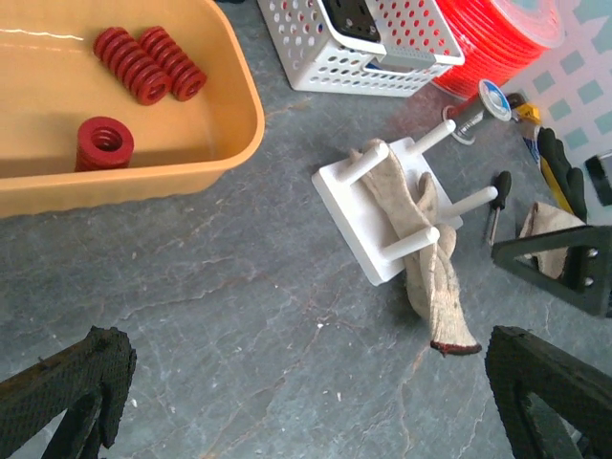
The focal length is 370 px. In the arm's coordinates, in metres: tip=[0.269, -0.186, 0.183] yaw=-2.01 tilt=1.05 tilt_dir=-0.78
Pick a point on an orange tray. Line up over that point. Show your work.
Orange tray: pixel (55, 85)
Spot straight below the gripper: (177, 408)
Gap right in the picture ≈ -0.123 m
Gap up in the picture ≈ 0.205 m
Picture right, in the arm's axes = (cos(yaw), sin(yaw)) = (cos(-2.01), sin(-2.01)) = (-0.425, -0.905)
Picture up, in the arm's axes = (-sin(yaw), cos(yaw)) = (0.905, -0.425)
Move = gap right × picture right + gap up × picture up = -0.123 × (-0.425, -0.905) + 0.205 × (0.905, -0.425) = (0.238, 0.024) m
Target = tip + move = (0.269, -0.186) + (0.238, 0.024) = (0.507, -0.162) m
Distance to move = √(0.238² + 0.024²) = 0.239 m
Lined up before the move (within 0.02 m)? 0.239 ≥ 0.02, so no
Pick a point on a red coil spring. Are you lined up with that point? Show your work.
Red coil spring: pixel (118, 50)
Spot straight below the gripper: (177, 408)
Gap right in the picture ≈ -0.090 m
Gap up in the picture ≈ 0.234 m
Picture right, in the arm's axes = (cos(yaw), sin(yaw)) = (cos(-2.01), sin(-2.01)) = (-0.425, -0.905)
Picture up, in the arm's axes = (-sin(yaw), cos(yaw)) = (0.905, -0.425)
Move = gap right × picture right + gap up × picture up = -0.090 × (-0.425, -0.905) + 0.234 × (0.905, -0.425) = (0.250, -0.018) m
Target = tip + move = (0.269, -0.186) + (0.250, -0.018) = (0.519, -0.204) m
Distance to move = √(0.250² + (-0.018)²) = 0.251 m
Lined up (within 0.02 m)? 0.251 ≥ 0.02, so no
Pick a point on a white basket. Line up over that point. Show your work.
White basket: pixel (323, 61)
Spot straight below the gripper: (177, 408)
Gap right in the picture ≈ 0.074 m
Gap up in the picture ≈ 0.302 m
Picture right, in the arm's axes = (cos(yaw), sin(yaw)) = (cos(-2.01), sin(-2.01)) = (-0.425, -0.905)
Picture up, in the arm's axes = (-sin(yaw), cos(yaw)) = (0.905, -0.425)
Move = gap right × picture right + gap up × picture up = 0.074 × (-0.425, -0.905) + 0.302 × (0.905, -0.425) = (0.242, -0.195) m
Target = tip + move = (0.269, -0.186) + (0.242, -0.195) = (0.511, -0.381) m
Distance to move = √(0.242² + (-0.195)²) = 0.311 m
Lined up before the move (within 0.02 m)? 0.311 ≥ 0.02, so no
